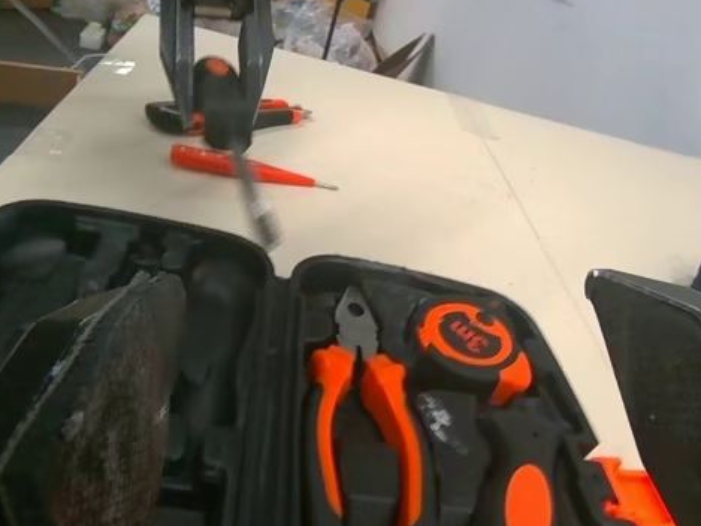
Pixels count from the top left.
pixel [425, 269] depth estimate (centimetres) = 39
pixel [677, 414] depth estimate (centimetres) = 8
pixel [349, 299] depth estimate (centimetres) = 31
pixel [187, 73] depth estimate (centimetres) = 28
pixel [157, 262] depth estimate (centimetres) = 29
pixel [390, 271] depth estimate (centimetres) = 33
